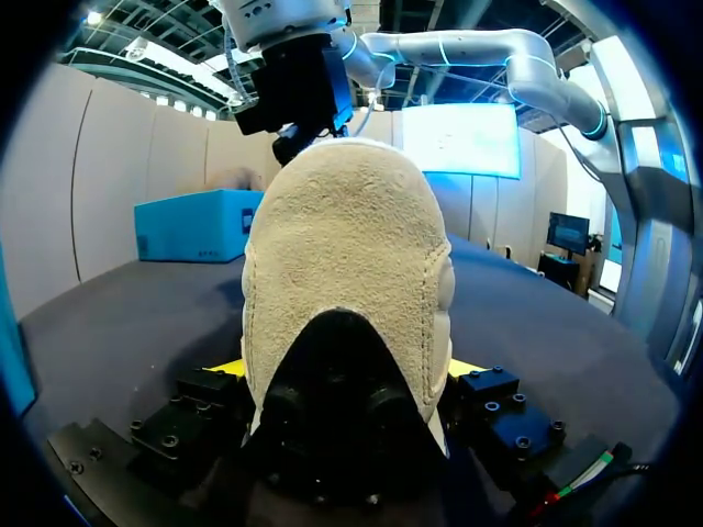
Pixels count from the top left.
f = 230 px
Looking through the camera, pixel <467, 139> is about 150 cm away.
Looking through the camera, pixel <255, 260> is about 8 cm away.
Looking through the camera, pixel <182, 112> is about 138 cm away.
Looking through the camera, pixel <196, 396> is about 7 cm away.
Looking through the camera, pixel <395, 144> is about 207 cm away.
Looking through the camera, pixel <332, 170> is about 7 cm away.
